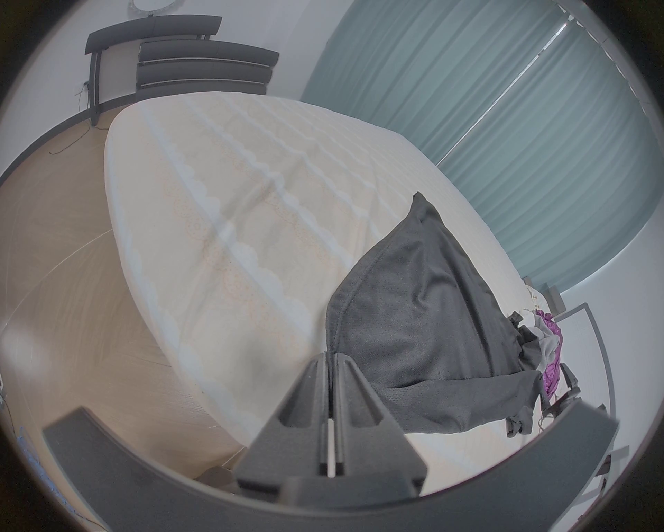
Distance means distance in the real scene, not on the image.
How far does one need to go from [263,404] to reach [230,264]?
0.096 meters

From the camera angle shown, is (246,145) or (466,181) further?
(466,181)

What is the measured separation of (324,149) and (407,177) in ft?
0.872

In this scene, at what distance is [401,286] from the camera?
184 mm

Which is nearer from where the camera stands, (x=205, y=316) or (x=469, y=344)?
(x=205, y=316)

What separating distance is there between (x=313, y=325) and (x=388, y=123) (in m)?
1.823

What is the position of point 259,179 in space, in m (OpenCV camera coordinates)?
(-0.077, -0.092, 0.171)

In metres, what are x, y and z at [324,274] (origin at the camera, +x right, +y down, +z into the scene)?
(-0.006, 0.007, 0.154)

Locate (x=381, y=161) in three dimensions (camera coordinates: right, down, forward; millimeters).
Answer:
(125, -260, 401)

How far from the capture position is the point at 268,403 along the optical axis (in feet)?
0.294

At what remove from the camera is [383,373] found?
127mm

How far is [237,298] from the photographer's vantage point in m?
0.112

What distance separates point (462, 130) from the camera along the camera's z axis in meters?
0.981

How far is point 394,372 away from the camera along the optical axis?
131 millimetres

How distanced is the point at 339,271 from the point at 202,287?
11.0cm

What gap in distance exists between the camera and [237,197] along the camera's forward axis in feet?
0.484

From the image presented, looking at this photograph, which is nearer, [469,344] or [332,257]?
[332,257]

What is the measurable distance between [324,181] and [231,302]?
0.188 m

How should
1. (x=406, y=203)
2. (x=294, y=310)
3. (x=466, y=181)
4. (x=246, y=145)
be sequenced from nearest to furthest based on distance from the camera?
(x=294, y=310) < (x=246, y=145) < (x=406, y=203) < (x=466, y=181)

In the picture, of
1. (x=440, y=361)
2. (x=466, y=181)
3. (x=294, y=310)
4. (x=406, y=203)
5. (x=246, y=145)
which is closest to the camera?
(x=294, y=310)

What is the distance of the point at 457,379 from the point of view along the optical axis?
0.154 meters

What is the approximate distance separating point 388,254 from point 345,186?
11.9 centimetres

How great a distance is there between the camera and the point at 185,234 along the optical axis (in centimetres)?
11.1
